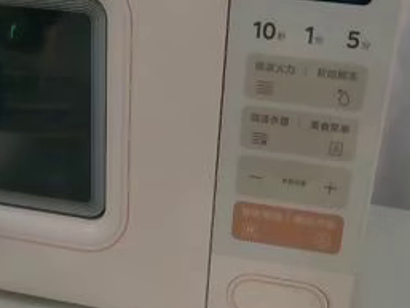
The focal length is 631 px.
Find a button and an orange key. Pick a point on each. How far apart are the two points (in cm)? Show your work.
Button: at (278, 300), depth ≈ 35.4 cm
Orange key: at (288, 228), depth ≈ 33.6 cm
Offset in the image plane ≈ 4.2 cm
Depth offset = 35.4 - 33.6 = 1.8 cm
Distance = √(offset in the image plane² + depth offset²) = √(4.2² + 1.8²) = 4.6 cm
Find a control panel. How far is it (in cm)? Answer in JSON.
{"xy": [304, 115], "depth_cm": 31.2}
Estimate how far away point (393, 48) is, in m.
0.293
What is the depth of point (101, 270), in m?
0.372
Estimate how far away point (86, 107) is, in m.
0.342
